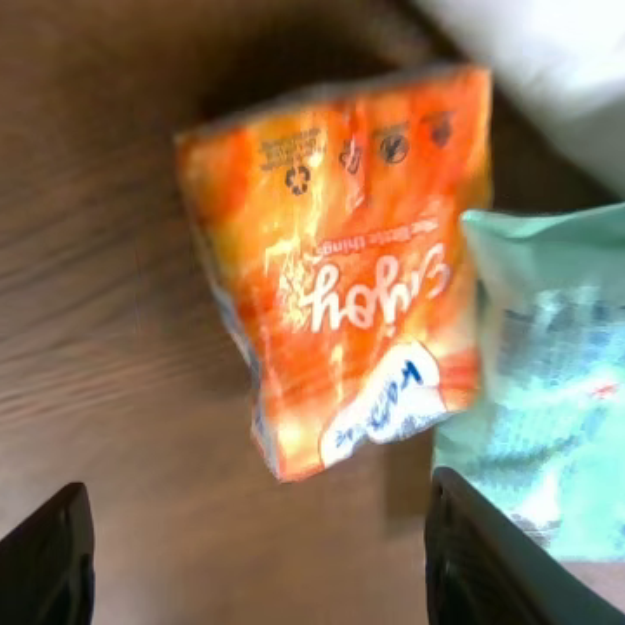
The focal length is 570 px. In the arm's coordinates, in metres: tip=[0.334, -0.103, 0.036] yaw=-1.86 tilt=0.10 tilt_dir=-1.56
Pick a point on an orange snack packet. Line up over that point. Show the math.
Orange snack packet: at (332, 181)
Spot straight below the gripper: (225, 371)
Offset right in the picture ≈ 0.016 m
Offset up in the picture ≈ 0.052 m
Picture right, in the arm's axes = (cos(yaw), sin(yaw)) = (cos(-1.86), sin(-1.86)) = (-0.285, -0.958)
Picture up, in the arm's axes = (-sin(yaw), cos(yaw)) = (0.958, -0.285)
Move = offset right × picture right + offset up × picture up = 0.016 × (-0.285, -0.958) + 0.052 × (0.958, -0.285) = (0.045, -0.030) m
Goal = tip + move = (0.334, -0.103) + (0.045, -0.030) = (0.379, -0.133) m
Distance to move = √(0.045² + (-0.030)²) = 0.054 m
Lined up to begin with (within 0.02 m)? 0.054 ≥ 0.02, so no
